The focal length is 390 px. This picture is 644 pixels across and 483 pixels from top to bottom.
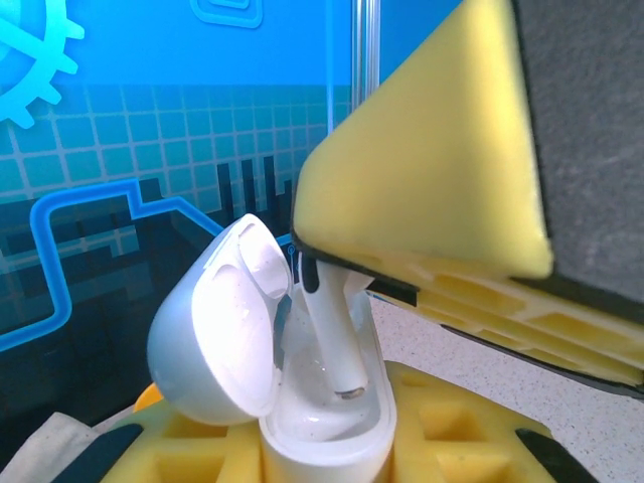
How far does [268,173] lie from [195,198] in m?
0.134

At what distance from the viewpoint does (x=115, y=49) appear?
432 mm

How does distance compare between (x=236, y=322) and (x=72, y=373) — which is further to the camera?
(x=72, y=373)

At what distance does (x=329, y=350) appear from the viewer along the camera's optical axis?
0.208 ft

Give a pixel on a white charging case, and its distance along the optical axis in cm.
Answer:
(323, 428), 5.9 cm

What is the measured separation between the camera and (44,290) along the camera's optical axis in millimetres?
426

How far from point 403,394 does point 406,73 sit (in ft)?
0.176

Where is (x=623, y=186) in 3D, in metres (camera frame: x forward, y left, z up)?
(0.034, -0.026, 0.005)

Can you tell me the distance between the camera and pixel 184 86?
1.637ft

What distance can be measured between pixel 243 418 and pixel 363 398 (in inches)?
0.77

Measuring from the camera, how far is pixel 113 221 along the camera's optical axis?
0.467 metres

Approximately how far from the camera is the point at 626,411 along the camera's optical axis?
494 mm

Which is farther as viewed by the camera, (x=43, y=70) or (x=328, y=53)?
(x=328, y=53)

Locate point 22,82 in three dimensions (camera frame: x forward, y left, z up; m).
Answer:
(0.378, 0.291, 0.155)

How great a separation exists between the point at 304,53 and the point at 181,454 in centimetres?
66.8

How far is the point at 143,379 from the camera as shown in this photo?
1.762 feet

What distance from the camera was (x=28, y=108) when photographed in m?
0.385

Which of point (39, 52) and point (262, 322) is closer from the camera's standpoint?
point (262, 322)
